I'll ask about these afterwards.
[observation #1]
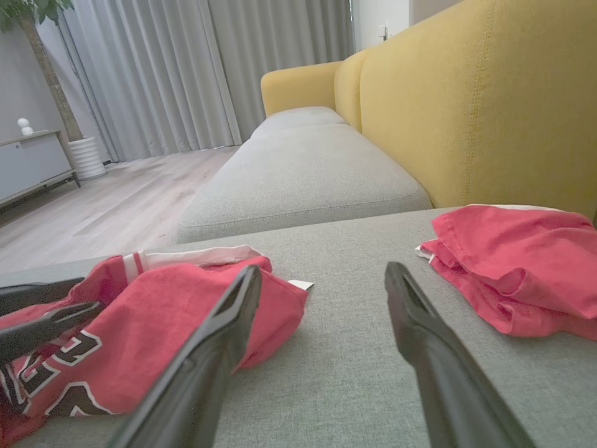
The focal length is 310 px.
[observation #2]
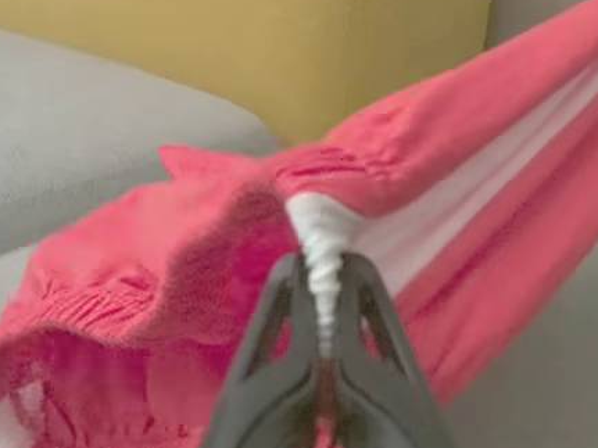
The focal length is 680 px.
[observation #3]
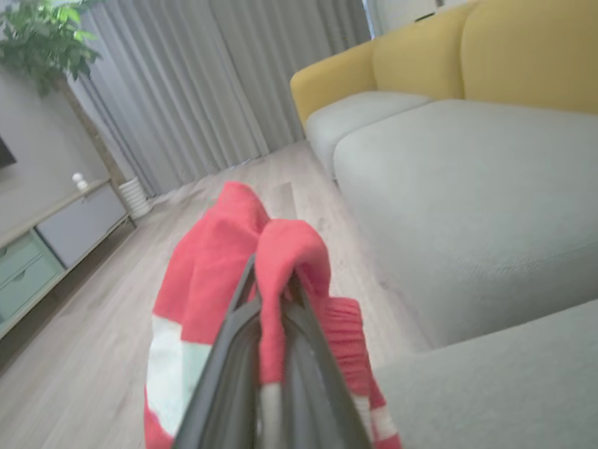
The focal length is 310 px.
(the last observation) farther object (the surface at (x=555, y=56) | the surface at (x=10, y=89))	surface at (x=10, y=89)
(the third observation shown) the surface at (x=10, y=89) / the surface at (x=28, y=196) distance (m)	0.90
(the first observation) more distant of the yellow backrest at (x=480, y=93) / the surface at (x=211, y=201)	surface at (x=211, y=201)
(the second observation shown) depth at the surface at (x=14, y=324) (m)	0.19
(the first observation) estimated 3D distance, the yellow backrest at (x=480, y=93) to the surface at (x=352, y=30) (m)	3.27
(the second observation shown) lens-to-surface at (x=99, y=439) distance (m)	0.22
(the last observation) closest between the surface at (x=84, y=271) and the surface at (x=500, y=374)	surface at (x=500, y=374)
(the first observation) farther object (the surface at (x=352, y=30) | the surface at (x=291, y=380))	surface at (x=352, y=30)
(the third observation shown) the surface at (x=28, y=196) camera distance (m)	1.99
